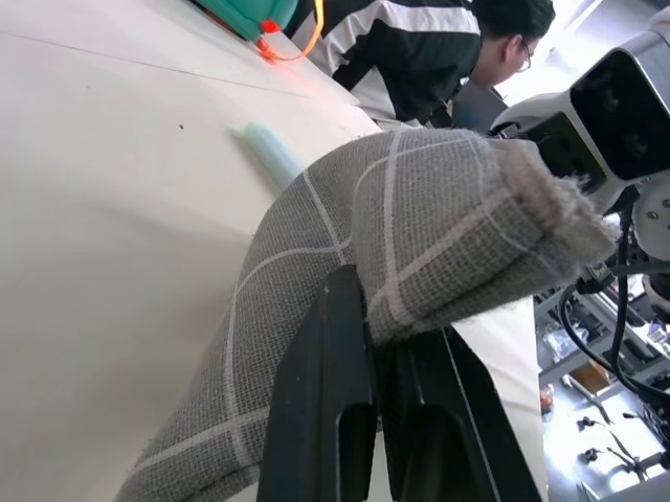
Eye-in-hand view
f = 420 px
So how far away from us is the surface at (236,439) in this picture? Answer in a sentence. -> In camera coordinates, the surface at (236,439) has a depth of 0.076 metres.
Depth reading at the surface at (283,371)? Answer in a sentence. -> From where the picture was taken, the surface at (283,371) is about 0.062 metres away.
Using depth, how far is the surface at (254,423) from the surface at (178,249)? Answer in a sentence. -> From the surface at (254,423) to the surface at (178,249) it is 0.139 metres.
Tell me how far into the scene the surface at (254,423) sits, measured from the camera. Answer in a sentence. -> The camera is separated from the surface at (254,423) by 0.077 metres.
